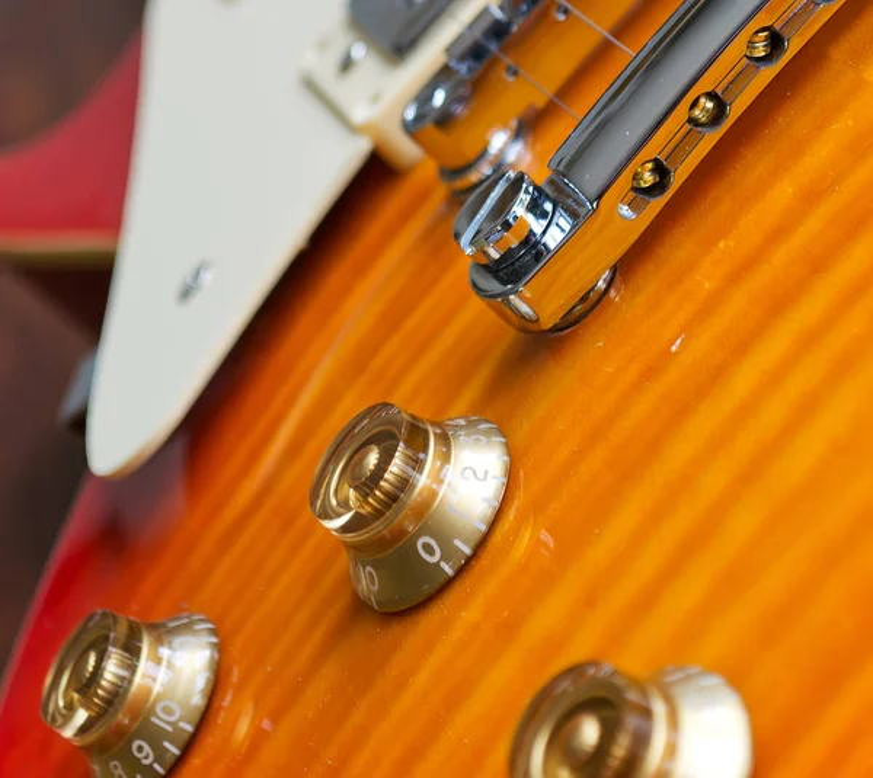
Tell me the width of the numbered knob dial seen at [409, 499] in the real world. (Unit: centimeters)
Answer:
2.4 centimeters
